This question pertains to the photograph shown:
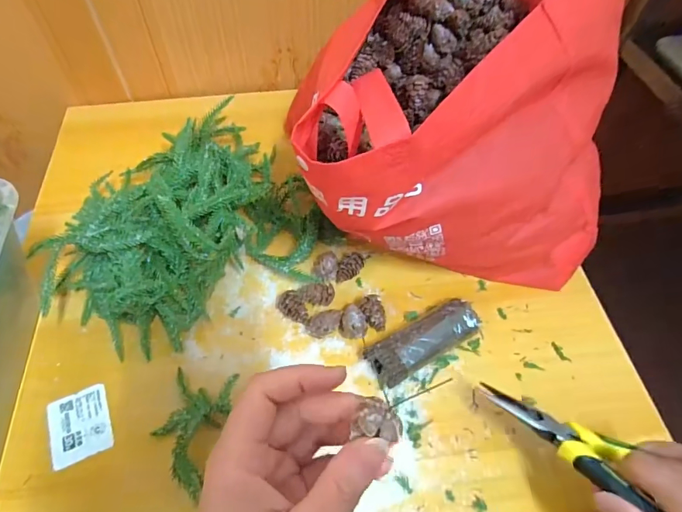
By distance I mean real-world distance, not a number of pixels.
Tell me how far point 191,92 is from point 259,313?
0.377 m

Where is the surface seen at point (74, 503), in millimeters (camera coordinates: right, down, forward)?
(-212, 197, 331)

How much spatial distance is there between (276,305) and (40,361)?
0.227 meters

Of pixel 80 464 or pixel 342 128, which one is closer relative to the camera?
pixel 342 128

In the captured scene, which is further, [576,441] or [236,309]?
[236,309]

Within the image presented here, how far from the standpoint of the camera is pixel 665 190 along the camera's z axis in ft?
2.182

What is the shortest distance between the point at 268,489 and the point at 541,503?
0.874 ft

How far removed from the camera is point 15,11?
1.643 feet

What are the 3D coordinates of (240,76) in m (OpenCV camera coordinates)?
(-0.146, -0.259, 0.617)

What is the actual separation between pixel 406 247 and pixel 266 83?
1.230ft

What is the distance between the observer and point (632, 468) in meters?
0.304

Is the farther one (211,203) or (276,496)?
(211,203)

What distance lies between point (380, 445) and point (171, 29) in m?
0.572

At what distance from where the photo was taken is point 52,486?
334 millimetres

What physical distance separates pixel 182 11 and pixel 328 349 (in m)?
0.456

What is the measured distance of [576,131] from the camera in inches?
15.48

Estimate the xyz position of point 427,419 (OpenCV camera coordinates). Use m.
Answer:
(0.073, 0.139, 0.376)

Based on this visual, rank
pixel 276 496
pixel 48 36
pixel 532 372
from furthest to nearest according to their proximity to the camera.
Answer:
pixel 48 36 > pixel 532 372 > pixel 276 496

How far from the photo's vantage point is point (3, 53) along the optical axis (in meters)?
0.540

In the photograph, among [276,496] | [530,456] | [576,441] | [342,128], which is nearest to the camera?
[276,496]

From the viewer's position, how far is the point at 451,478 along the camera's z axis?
35.3 cm

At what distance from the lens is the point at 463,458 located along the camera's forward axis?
0.362 meters

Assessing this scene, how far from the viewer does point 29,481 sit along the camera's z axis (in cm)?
33.5
